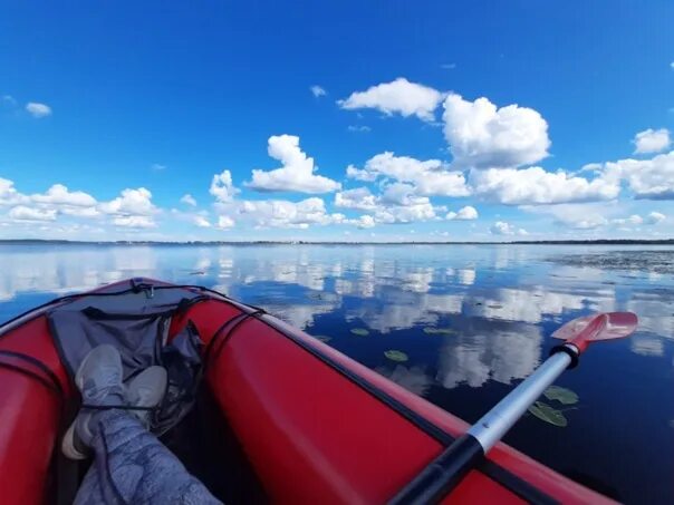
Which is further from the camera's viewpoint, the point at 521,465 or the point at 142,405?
the point at 142,405

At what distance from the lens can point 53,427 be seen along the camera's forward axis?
7.14 ft

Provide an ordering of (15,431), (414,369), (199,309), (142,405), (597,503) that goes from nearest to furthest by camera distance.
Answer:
(597,503), (15,431), (142,405), (199,309), (414,369)

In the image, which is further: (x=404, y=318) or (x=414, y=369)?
(x=404, y=318)

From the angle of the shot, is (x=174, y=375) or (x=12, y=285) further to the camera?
(x=12, y=285)

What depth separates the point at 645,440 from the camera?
11.1 feet

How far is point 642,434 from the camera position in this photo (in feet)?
11.5

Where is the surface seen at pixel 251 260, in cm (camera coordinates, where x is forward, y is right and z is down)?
(3023, -775, 71)

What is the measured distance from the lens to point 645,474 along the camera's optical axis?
291 cm

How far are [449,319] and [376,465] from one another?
6989mm

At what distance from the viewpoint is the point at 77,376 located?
2.47 meters

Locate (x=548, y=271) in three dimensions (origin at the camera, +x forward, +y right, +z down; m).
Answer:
(19.56, 12.42, 1.11)

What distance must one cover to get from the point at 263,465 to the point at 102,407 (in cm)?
112

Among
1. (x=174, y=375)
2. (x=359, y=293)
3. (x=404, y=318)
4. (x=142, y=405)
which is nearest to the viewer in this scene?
(x=142, y=405)

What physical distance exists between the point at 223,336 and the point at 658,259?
4287 centimetres

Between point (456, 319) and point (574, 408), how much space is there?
13.4 ft

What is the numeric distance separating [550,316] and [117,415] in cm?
916

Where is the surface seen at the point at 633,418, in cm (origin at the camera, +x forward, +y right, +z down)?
(377, 335, 188)

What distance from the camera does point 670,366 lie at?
204 inches

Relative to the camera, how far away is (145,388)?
266cm

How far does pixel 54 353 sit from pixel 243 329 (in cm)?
151

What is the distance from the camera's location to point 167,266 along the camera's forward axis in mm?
22094

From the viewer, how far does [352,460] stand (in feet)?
5.28
